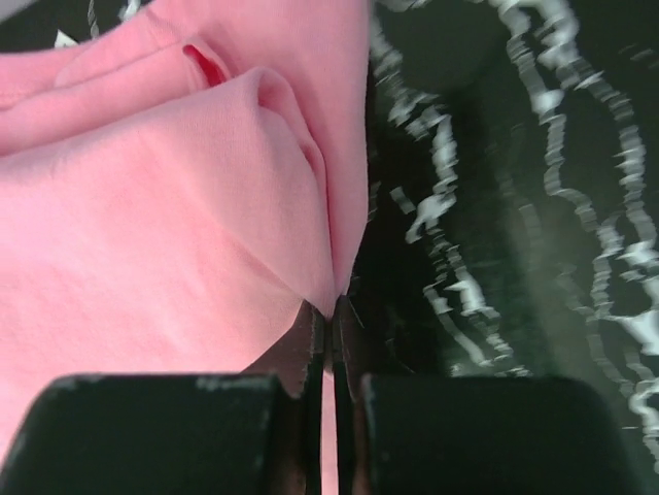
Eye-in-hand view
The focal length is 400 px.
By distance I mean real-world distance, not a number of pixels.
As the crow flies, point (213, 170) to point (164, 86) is 4.9 centimetres.
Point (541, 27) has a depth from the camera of 14.5 centimetres.
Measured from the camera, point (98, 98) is 15.5 centimetres away.
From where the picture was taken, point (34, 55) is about 16.8 centimetres away.
